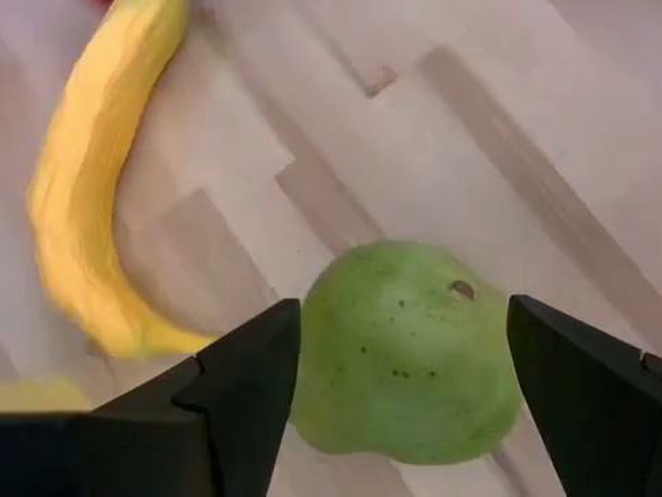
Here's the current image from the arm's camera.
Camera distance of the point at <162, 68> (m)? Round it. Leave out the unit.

0.22

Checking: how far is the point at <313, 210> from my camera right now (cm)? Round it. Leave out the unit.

21

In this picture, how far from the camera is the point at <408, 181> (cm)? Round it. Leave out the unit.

20

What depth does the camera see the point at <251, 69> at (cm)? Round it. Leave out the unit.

22

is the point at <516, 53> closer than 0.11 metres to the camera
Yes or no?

No

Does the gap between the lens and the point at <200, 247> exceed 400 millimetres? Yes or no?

No

